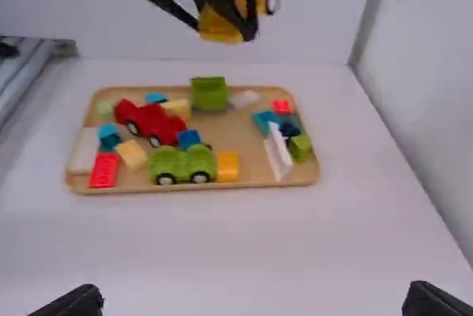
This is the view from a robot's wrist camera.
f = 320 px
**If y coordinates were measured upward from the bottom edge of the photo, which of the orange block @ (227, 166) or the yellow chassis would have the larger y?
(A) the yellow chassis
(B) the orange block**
A

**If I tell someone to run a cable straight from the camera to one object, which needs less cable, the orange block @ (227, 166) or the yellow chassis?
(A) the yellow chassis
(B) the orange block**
A

